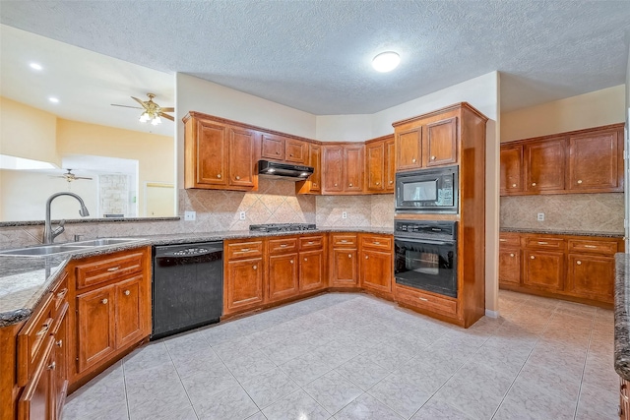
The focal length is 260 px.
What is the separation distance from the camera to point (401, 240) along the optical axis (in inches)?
124

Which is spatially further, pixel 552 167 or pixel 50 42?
pixel 552 167

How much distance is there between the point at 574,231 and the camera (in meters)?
3.48

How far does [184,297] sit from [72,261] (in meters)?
1.02

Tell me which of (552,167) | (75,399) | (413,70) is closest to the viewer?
(75,399)

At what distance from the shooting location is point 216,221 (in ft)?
11.2

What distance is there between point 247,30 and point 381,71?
4.68 feet

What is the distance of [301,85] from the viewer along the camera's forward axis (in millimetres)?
3373

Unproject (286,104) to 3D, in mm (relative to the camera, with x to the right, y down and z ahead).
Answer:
(-426, -1598, 4004)

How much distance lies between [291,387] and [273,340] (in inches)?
26.2

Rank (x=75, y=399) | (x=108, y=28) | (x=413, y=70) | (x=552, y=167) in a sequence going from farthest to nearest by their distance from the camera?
(x=552, y=167) > (x=413, y=70) > (x=108, y=28) > (x=75, y=399)

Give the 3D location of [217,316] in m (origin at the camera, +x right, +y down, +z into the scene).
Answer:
(-1.02, 1.11, 2.74)

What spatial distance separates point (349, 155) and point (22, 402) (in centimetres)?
393

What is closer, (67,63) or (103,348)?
(103,348)

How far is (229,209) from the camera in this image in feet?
11.6

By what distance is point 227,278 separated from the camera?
2.81 meters

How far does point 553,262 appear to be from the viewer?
11.4 feet

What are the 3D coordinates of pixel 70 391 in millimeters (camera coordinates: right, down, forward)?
(-1602, 1193, 1729)

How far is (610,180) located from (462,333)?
281 centimetres

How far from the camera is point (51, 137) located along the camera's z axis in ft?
15.6

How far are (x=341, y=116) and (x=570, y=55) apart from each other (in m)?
2.76

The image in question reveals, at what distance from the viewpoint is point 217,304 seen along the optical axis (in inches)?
108
